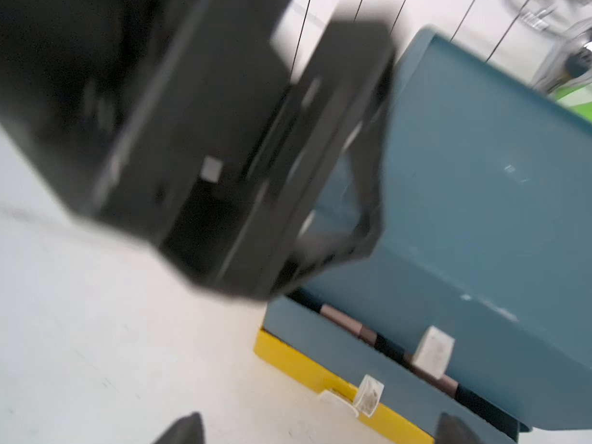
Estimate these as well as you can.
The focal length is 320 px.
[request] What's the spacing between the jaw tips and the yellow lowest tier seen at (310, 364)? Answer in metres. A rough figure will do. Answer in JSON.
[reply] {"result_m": 0.19}
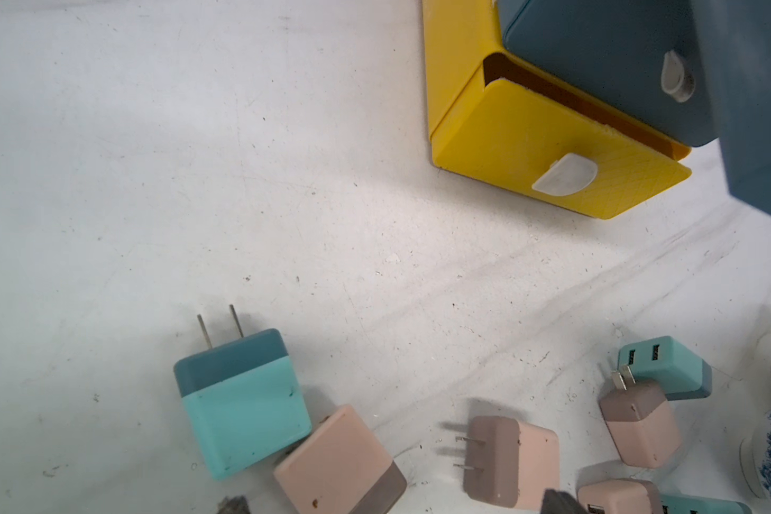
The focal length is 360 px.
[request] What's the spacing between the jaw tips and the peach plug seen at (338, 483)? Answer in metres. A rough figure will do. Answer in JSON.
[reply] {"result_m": 0.06}
